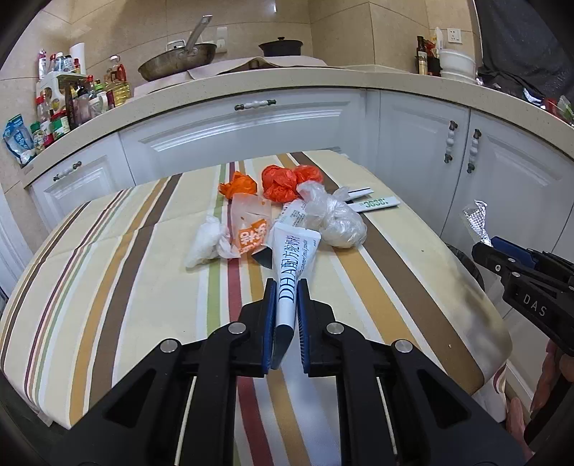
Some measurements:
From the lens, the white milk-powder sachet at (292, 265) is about 13.2 centimeters away.
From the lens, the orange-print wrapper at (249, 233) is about 21.8 centimeters away.
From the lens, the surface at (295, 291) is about 11.4 centimeters away.
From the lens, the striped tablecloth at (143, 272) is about 21.4 centimeters away.
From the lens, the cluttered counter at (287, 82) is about 52.5 centimeters away.
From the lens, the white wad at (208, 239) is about 20.6 centimeters away.
